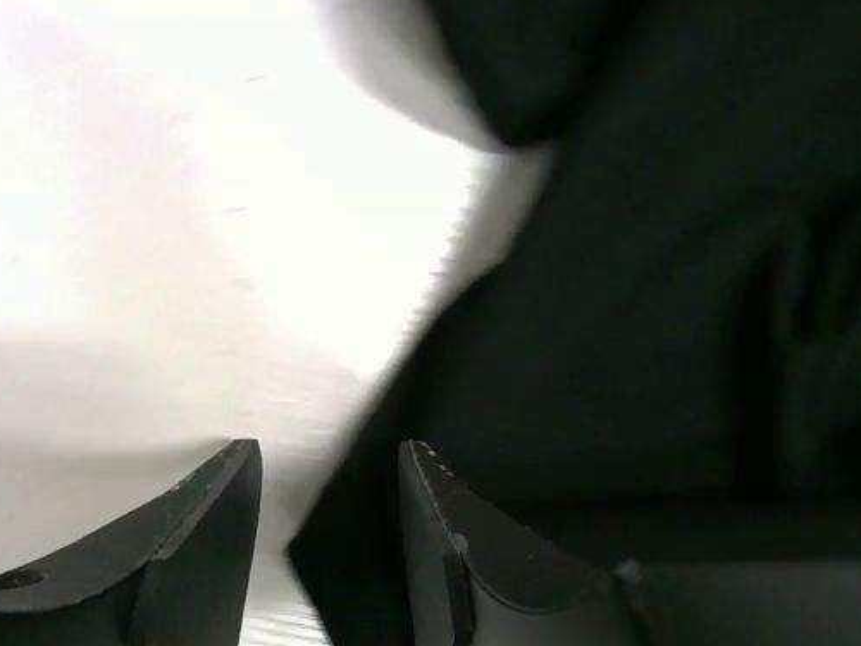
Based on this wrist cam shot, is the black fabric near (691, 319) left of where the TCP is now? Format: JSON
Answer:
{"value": false}
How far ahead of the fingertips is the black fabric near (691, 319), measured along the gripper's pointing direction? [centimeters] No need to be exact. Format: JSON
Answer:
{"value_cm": 4}
